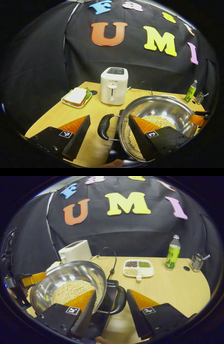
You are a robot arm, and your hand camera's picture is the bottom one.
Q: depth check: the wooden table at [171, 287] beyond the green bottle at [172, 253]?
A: nope
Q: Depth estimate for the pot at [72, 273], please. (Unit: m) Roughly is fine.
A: Maybe 0.27 m.
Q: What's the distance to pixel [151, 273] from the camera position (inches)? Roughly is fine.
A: Depth: 13 in.
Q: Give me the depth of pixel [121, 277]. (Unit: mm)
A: Approximately 361 mm.
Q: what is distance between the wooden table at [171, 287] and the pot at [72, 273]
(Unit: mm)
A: ~423 mm
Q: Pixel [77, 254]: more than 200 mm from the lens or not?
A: yep
